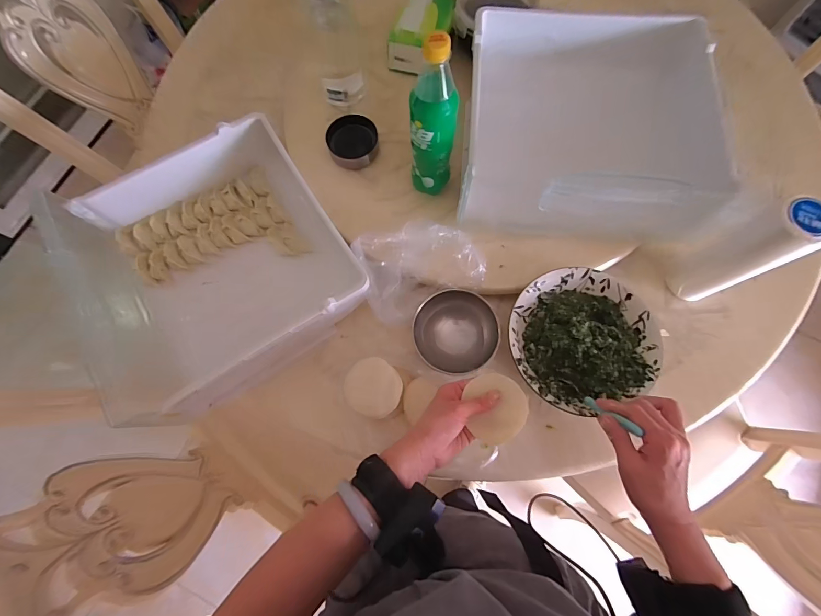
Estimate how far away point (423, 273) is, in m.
0.517
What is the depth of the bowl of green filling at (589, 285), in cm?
54.9
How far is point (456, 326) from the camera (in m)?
0.533
